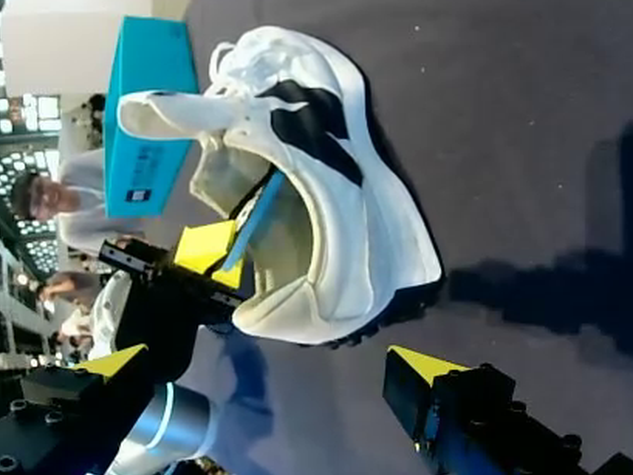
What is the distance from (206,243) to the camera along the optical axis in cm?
17.9

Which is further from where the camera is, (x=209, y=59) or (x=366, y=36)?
(x=209, y=59)

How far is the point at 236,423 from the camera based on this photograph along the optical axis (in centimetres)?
49.5

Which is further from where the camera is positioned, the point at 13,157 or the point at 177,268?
the point at 13,157

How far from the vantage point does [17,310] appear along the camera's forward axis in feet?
15.458

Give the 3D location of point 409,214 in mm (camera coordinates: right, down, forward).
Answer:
(61, -15, 207)

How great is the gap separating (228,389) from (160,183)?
430 millimetres

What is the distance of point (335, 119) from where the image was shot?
8.19 inches

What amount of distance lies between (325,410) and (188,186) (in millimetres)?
449

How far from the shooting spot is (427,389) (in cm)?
8.0

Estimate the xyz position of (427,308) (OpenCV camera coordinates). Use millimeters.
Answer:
(77, 48, 211)

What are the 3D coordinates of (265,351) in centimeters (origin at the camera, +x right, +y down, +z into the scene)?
(-6.1, 14.4, 38.6)

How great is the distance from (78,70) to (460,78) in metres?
6.252

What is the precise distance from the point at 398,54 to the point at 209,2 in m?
0.444

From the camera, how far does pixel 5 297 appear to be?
4.508 m

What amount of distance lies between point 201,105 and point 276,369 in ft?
1.021

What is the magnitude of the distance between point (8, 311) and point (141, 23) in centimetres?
769.0

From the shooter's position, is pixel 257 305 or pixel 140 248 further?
pixel 140 248

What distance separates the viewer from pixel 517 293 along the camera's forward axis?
0.529 feet

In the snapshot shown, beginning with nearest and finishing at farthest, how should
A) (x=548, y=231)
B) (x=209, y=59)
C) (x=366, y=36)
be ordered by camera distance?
(x=548, y=231) < (x=366, y=36) < (x=209, y=59)

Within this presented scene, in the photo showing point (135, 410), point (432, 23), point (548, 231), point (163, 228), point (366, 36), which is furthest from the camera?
point (163, 228)

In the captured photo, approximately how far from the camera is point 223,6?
40.4 centimetres

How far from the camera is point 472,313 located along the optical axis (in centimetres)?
18.5
